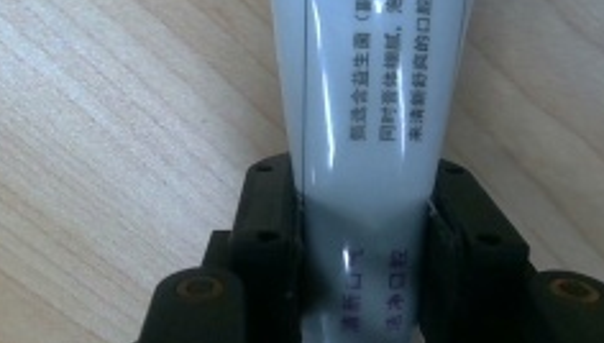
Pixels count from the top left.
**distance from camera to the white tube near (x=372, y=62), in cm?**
7.6 centimetres.

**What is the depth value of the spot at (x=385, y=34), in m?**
0.074 metres.

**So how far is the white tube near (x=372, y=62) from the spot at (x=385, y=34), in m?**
0.004 metres.

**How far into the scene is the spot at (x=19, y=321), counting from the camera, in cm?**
12.5 centimetres.

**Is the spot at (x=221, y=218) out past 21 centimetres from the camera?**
No.

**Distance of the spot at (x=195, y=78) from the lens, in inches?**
4.4 inches.

